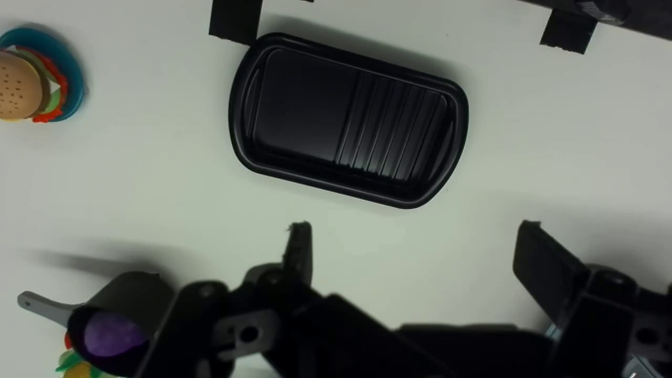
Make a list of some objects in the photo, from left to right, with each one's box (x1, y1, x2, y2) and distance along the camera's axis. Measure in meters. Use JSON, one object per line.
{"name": "blue plate", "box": [0, 28, 85, 122], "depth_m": 0.405}
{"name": "toy hamburger", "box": [0, 28, 84, 123], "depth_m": 0.385}
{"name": "black rectangular tray", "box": [229, 34, 468, 208], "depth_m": 0.438}

